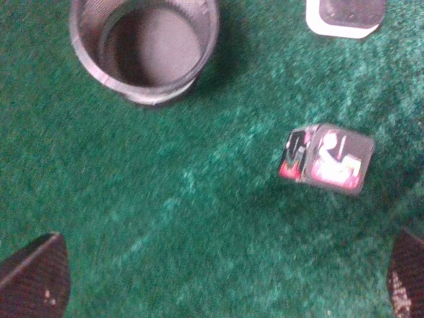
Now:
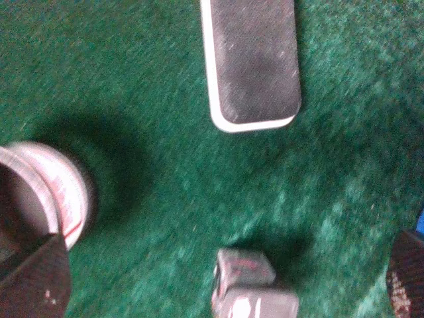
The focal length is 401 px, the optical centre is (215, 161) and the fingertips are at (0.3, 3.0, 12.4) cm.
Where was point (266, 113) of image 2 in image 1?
[357, 16]
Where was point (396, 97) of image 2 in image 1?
out of view
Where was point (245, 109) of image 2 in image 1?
[341, 10]
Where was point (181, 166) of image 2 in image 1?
[272, 56]
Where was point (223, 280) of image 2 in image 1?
[310, 129]
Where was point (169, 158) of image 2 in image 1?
[264, 48]
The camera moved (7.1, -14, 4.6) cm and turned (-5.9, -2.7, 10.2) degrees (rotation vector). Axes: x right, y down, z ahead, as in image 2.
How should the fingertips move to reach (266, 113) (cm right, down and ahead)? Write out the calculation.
Same point in image 1: (357, 16)
Lens distortion: small
With the camera's turn undone = (357, 16) rotated by (5.9, 2.7, -10.2) degrees = (352, -62)
Shift in y = -62 - 113 = -175 px
Pixels from centre = -62 - 161 = -223 px
Depth = (focal length * move down - pixels from centre * move ahead) / shift = (401 * (-14) - (-223) * 4.6) / (-175) = (-5614 - (-1025.8)) / (-175) = -4588.2 / (-175) = 26.2 cm
Right of the camera = (x - centre x) * depth / focal length = (266 - 215) * 26.2 / 401 = 3.3 cm
Down from the camera = (y - centre y) * depth / focal length = (113 - 161) * 26.2 / 401 = -3.1 cm
From the fingertips = (right, down, depth) - fingertips = (3.3, -3.1, 26.2) - (0.3, 3.0, 12.4) = (3.0, -6.1, 13.8) cm
Between the fingers? no
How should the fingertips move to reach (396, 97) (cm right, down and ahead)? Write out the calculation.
Same point in image 1: out of view, so can't triangulate
Depth by eye: about 30.2 cm
Right of the camera: about 13.5 cm
Down from the camera: about -4.7 cm
From the fingertips = (right, down, depth) - fingertips = (13.5, -4.7, 30.2) - (0.3, 3.0, 12.4) = (13.2, -7.7, 17.8) cm
Between the fingers? no
